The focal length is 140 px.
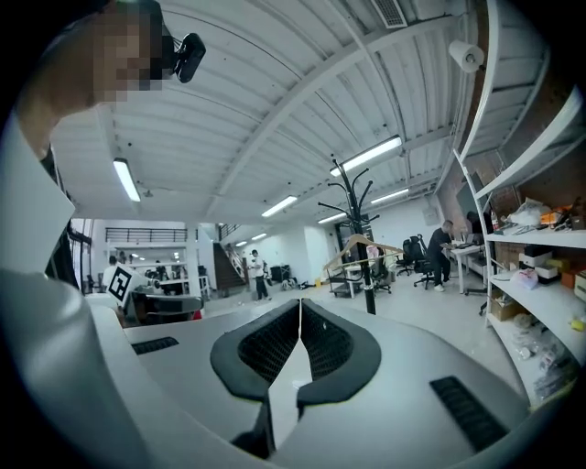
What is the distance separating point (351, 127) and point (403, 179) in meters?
2.983

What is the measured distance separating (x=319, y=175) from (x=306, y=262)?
3.117 meters

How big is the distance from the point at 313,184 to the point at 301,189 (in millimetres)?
333

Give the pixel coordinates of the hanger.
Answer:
(384, 246)

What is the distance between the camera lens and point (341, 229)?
520.2cm

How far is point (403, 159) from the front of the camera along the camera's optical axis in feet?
8.079

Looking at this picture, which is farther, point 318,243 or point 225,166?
point 318,243

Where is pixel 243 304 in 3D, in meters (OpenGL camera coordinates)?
(-1.751, -2.275, -3.929)

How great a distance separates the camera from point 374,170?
294.0cm

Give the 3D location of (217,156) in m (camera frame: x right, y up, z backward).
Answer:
(-1.294, 1.235, -1.860)

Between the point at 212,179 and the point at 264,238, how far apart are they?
3787 mm

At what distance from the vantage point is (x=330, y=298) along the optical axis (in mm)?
3390

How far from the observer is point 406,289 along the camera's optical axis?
2.594 meters

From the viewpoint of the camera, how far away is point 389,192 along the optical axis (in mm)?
3783

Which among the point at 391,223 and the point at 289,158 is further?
the point at 391,223

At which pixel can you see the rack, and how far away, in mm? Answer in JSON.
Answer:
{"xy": [364, 267], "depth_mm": 711}

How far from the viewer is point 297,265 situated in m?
5.182

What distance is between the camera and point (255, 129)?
153.6cm

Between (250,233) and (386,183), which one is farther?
(250,233)
